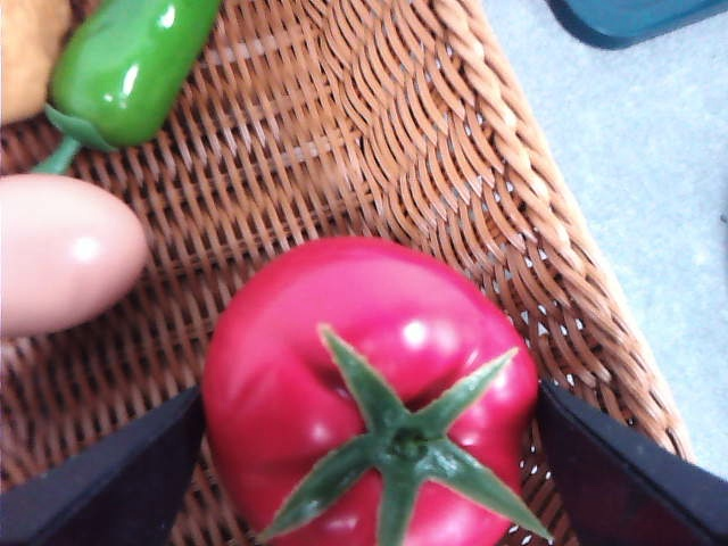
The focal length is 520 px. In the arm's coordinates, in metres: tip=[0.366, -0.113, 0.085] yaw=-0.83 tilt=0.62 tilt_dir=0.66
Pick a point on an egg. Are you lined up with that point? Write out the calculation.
Egg: pixel (74, 250)
Where the gripper would land if it went straight down: (376, 397)
Offset right in the picture ≈ -0.079 m
Offset up in the picture ≈ 0.038 m
Picture right, in the arm's axes = (cos(yaw), sin(yaw)) = (cos(-0.83), sin(-0.83)) = (0.675, -0.738)
Picture up, in the arm's axes = (-sin(yaw), cos(yaw)) = (0.738, 0.675)
Move = offset right × picture right + offset up × picture up = -0.079 × (0.675, -0.738) + 0.038 × (0.738, 0.675) = (-0.025, 0.084) m
Goal = tip + move = (0.366, -0.113) + (-0.025, 0.084) = (0.341, -0.029) m
Distance to move = √((-0.025)² + 0.084²) = 0.088 m
Lined up (within 0.02 m)? 0.088 ≥ 0.02, so no
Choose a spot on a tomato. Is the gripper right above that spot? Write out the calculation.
Tomato: pixel (281, 408)
Where the gripper would land if it went straight down: (376, 397)
Offset right in the picture ≈ -0.020 m
Offset up in the picture ≈ -0.002 m
Picture right, in the arm's axes = (cos(yaw), sin(yaw)) = (cos(-0.83), sin(-0.83)) = (0.675, -0.738)
Picture up, in the arm's axes = (-sin(yaw), cos(yaw)) = (0.738, 0.675)
Move = offset right × picture right + offset up × picture up = -0.020 × (0.675, -0.738) + (-0.002) × (0.738, 0.675) = (-0.015, 0.013) m
Goal = tip + move = (0.366, -0.113) + (-0.015, 0.013) = (0.351, -0.100) m
Distance to move = √((-0.015)² + 0.013²) = 0.01985 m
Lined up (within 0.02 m)? 0.01985 < 0.02, so yes
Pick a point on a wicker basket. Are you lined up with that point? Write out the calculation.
Wicker basket: pixel (330, 116)
Where the gripper would land if it went straight down: (376, 397)
Offset right in the picture ≈ -0.014 m
Offset up in the picture ≈ 0.101 m
Picture right, in the arm's axes = (cos(yaw), sin(yaw)) = (cos(-0.83), sin(-0.83)) = (0.675, -0.738)
Picture up, in the arm's axes = (-sin(yaw), cos(yaw)) = (0.738, 0.675)
Move = offset right × picture right + offset up × picture up = -0.014 × (0.675, -0.738) + 0.101 × (0.738, 0.675) = (0.065, 0.079) m
Goal = tip + move = (0.366, -0.113) + (0.065, 0.079) = (0.431, -0.034) m
Distance to move = √(0.065² + 0.079²) = 0.102 m
Lined up (within 0.02 m)? 0.102 ≥ 0.02, so no
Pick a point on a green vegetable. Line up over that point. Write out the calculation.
Green vegetable: pixel (122, 68)
Where the gripper would land if it went straight down: (376, 397)
Offset right in the picture ≈ -0.074 m
Offset up in the picture ≈ 0.094 m
Picture right, in the arm's axes = (cos(yaw), sin(yaw)) = (cos(-0.83), sin(-0.83)) = (0.675, -0.738)
Picture up, in the arm's axes = (-sin(yaw), cos(yaw)) = (0.738, 0.675)
Move = offset right × picture right + offset up × picture up = -0.074 × (0.675, -0.738) + 0.094 × (0.738, 0.675) = (0.019, 0.118) m
Goal = tip + move = (0.366, -0.113) + (0.019, 0.118) = (0.385, 0.005) m
Distance to move = √(0.019² + 0.118²) = 0.120 m
Already lined up (within 0.02 m)? 0.120 ≥ 0.02, so no
